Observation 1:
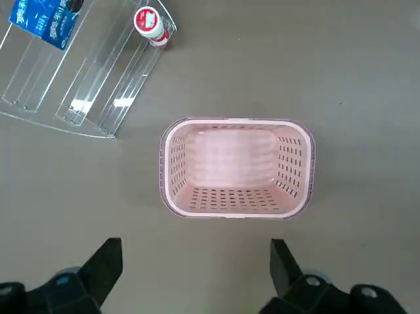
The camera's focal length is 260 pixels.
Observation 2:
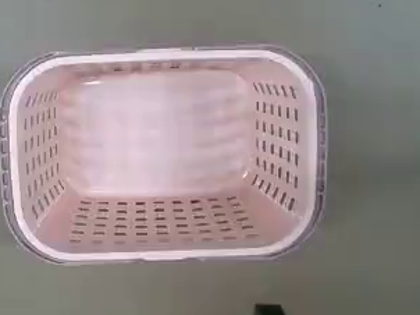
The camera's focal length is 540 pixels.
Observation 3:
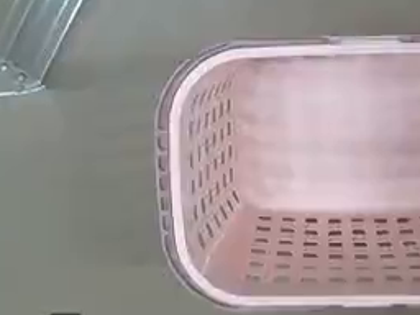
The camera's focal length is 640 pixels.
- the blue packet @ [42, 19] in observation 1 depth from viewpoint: 37.8 cm.
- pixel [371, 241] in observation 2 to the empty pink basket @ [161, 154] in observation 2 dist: 29.4 cm.
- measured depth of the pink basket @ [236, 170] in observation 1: 66.7 cm.
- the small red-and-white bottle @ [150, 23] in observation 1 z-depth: 51.1 cm.
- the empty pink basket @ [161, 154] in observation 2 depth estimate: 66.7 cm.
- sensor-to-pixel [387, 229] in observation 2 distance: 73.2 cm.
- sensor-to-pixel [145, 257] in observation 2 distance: 51.8 cm.
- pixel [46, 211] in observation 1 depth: 69.3 cm.
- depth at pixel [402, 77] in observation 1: 63.5 cm.
